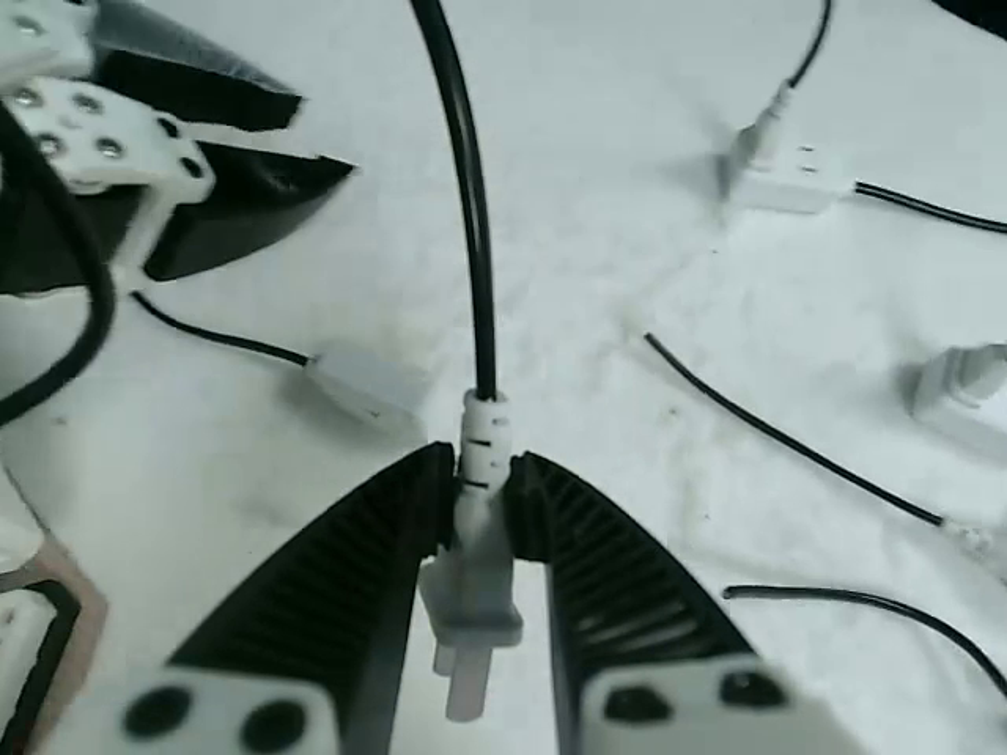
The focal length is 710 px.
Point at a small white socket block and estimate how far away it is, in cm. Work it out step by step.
Position in the image: (383, 392)
Endpoints: (309, 364), (422, 408)
Span in the image = sqrt((422 - 309)^2 + (408 - 364)^2) = 121 px
Physical span ≈ 4.4 cm
Distance = focal length * physical span / span in the image = 710 * 4.4 / 121 = 25.8 cm
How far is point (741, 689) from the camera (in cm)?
7.7
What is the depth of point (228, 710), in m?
0.072
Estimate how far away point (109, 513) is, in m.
0.256
